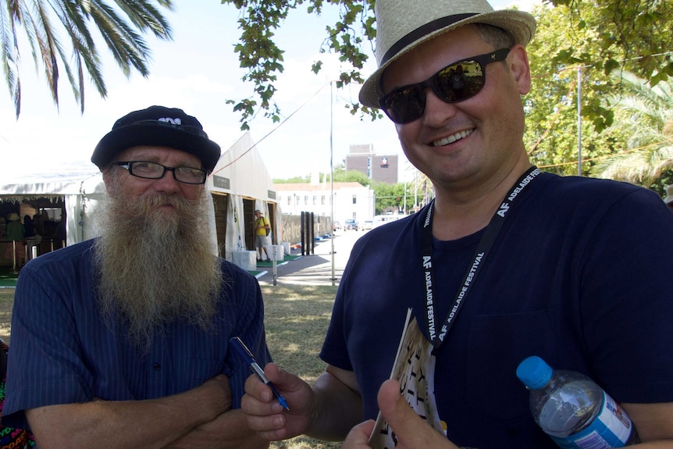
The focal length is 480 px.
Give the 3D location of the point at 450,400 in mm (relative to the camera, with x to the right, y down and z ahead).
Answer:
(295, 457, 1254)

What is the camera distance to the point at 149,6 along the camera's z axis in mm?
8773

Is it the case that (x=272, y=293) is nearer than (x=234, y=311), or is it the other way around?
(x=234, y=311)

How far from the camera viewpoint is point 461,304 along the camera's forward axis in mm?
1256

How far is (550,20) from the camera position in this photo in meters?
22.1

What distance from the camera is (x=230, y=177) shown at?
1434cm

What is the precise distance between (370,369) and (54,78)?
11.0 m

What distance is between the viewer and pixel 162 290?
2.21 m

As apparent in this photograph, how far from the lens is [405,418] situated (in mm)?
888

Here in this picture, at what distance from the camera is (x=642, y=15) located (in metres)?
4.55

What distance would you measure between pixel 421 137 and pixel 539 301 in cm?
58

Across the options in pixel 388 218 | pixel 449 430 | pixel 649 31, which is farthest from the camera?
pixel 388 218

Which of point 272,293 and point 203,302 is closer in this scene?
point 203,302

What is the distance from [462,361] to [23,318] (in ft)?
5.31

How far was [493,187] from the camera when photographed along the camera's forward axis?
143cm

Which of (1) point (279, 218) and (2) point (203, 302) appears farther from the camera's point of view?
(1) point (279, 218)

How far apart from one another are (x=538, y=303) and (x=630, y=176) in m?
22.8

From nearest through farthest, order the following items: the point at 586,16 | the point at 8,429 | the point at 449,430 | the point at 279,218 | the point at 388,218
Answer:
the point at 449,430 < the point at 8,429 < the point at 586,16 < the point at 279,218 < the point at 388,218

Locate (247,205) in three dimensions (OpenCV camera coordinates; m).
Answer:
(-3.56, -0.75, 19.23)

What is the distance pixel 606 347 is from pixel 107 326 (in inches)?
69.2

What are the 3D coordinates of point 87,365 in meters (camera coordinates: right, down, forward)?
(-0.96, 0.54, 1.87)

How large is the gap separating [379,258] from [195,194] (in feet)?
3.96

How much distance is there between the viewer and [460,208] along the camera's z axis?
1.48 metres
